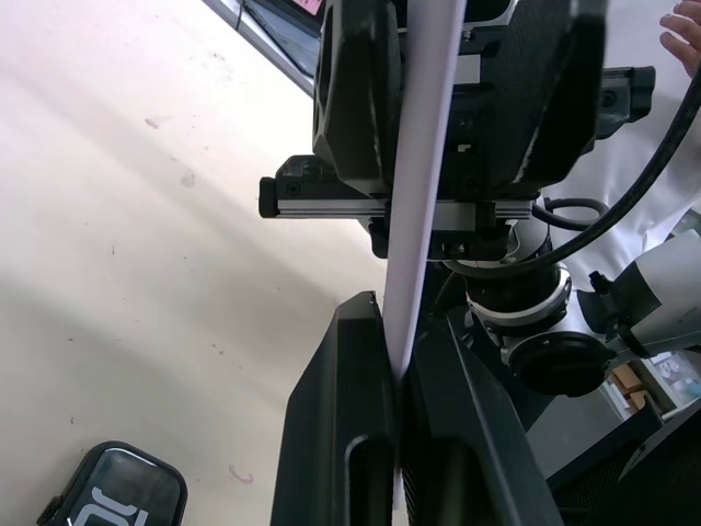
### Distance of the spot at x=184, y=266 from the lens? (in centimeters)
23.7 centimeters

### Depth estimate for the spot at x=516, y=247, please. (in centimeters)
23.6 centimeters

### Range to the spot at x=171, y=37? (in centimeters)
39.3 centimeters

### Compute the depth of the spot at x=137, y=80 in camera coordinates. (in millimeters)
315 millimeters

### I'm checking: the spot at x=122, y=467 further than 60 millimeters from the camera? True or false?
true

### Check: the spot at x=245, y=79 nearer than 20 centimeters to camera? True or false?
false

